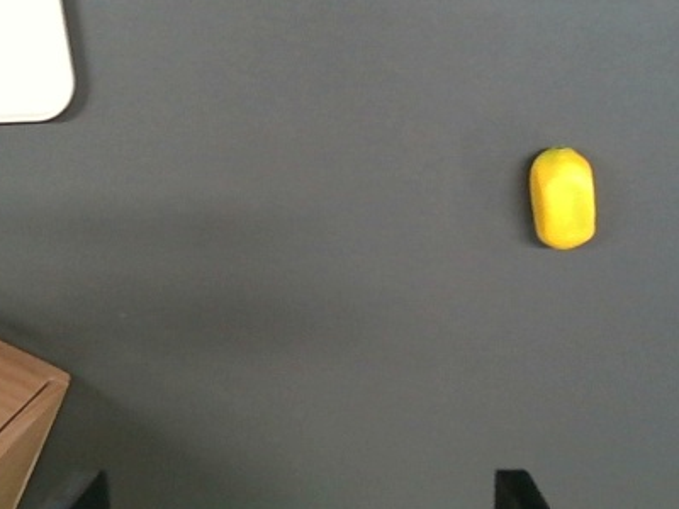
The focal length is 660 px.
Is the lemon @ (x=564, y=197) narrow enough to fit in a gripper that opens to 8.7 centimeters?
a: Yes
b: No

a

Considering only horizontal position, should the lemon @ (x=564, y=197) be moved right or left to be centred in the frame?
a: left
b: right

a

